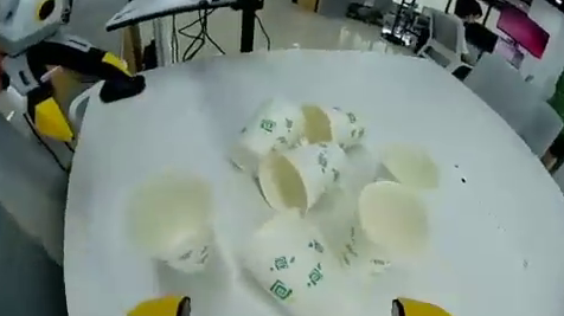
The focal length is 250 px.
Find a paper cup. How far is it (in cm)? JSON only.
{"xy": [276, 126], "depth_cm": 28.0}
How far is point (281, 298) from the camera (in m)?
0.181
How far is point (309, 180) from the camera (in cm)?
23.3
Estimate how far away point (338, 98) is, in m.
0.458
